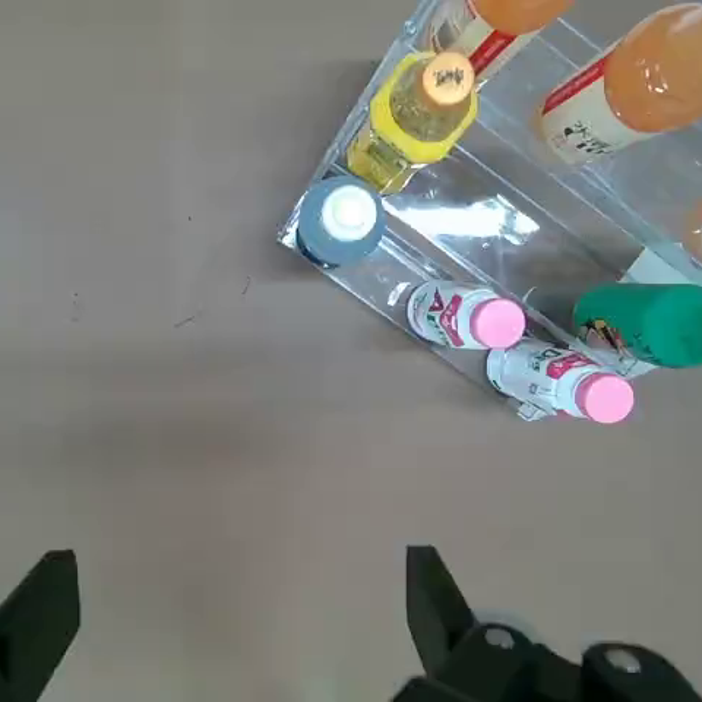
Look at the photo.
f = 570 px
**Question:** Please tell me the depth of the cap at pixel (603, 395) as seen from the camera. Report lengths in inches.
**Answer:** about 17.6in

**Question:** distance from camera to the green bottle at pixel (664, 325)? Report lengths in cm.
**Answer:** about 41.6cm

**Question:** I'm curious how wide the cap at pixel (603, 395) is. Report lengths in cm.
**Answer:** about 4.3cm

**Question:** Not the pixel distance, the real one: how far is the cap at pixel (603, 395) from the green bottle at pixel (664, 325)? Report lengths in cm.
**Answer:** about 6.8cm

